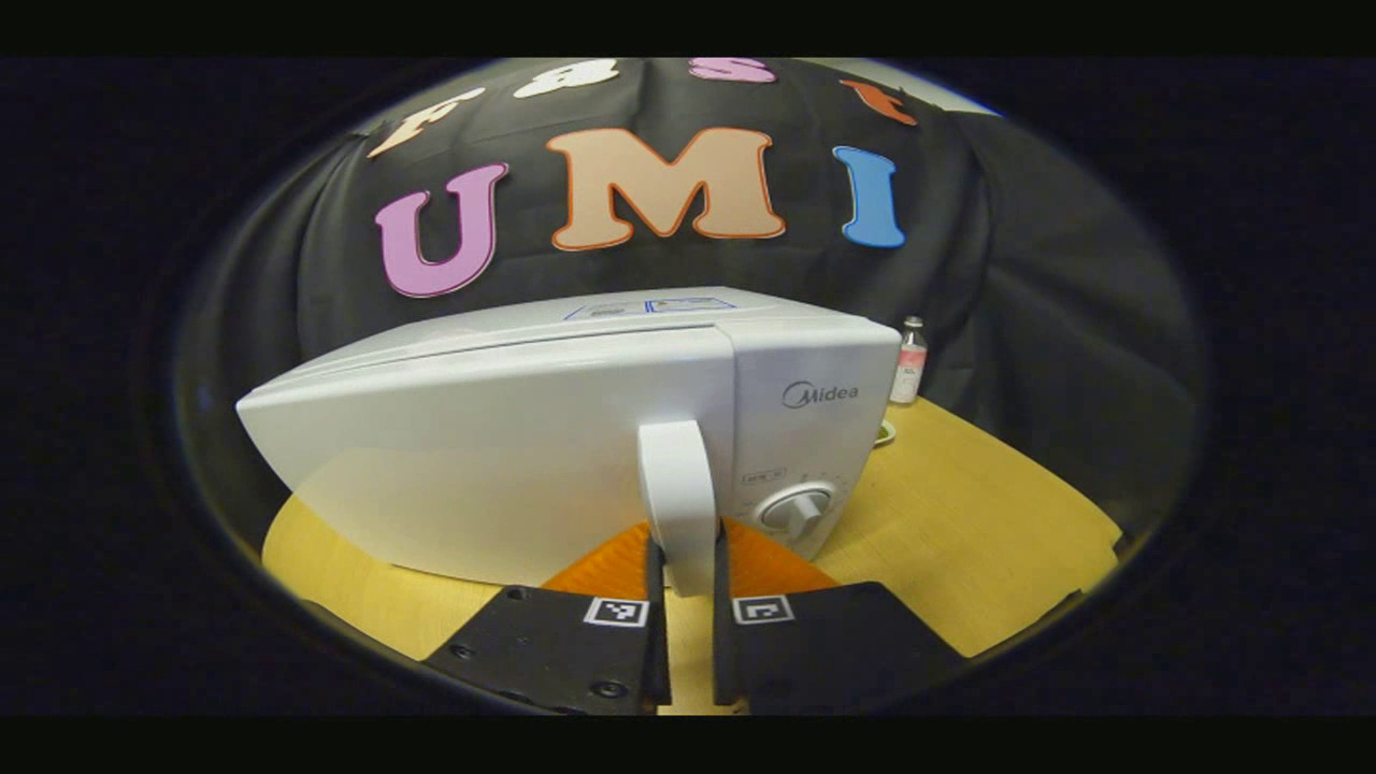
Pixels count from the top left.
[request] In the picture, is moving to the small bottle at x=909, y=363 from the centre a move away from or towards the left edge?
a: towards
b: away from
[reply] b
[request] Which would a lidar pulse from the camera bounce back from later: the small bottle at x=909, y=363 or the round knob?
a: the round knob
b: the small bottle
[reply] b
